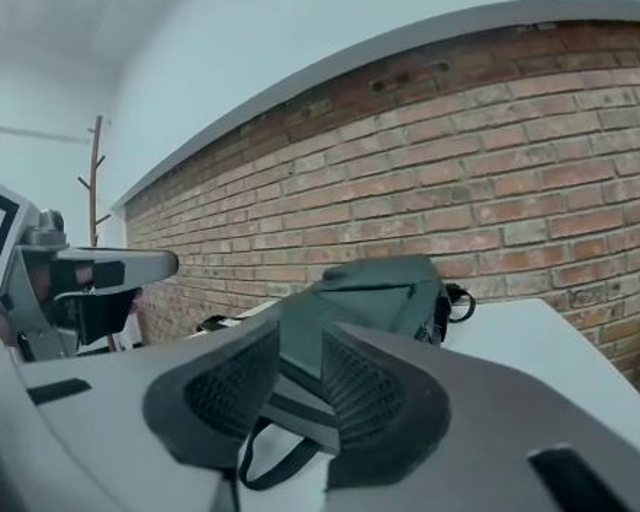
backpack (x, y) = (x=386, y=283)
